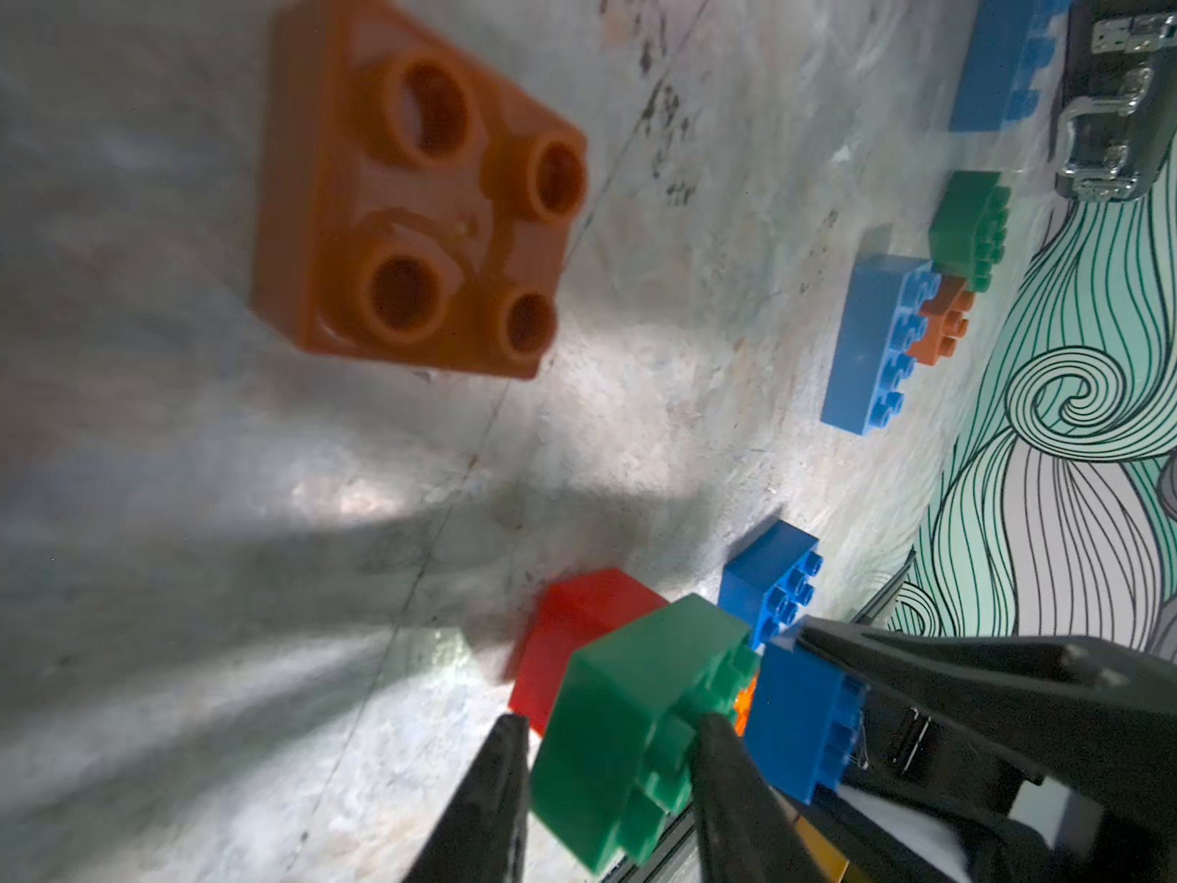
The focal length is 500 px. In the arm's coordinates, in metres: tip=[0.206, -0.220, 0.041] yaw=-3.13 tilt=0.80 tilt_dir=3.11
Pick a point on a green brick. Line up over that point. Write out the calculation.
Green brick: pixel (671, 669)
Where the gripper would land: (611, 730)
Offset right in the picture ≈ 0.014 m
Offset up in the picture ≈ 0.006 m
Picture right, in the arm's axes = (cos(yaw), sin(yaw)) = (cos(-3.13), sin(-3.13)) = (-1.000, -0.012)
Picture up, in the arm's axes = (-sin(yaw), cos(yaw)) = (0.012, -1.000)
Move = offset right × picture right + offset up × picture up = 0.014 × (-1.000, -0.012) + 0.006 × (0.012, -1.000) = (-0.014, -0.006) m
New position = tip + move = (0.206, -0.220) + (-0.014, -0.006) = (0.192, -0.226) m
Length of the move = √((-0.014)² + (-0.006)²) = 0.015 m
Already lined up (within 0.02 m)? 0.015 < 0.02, so yes
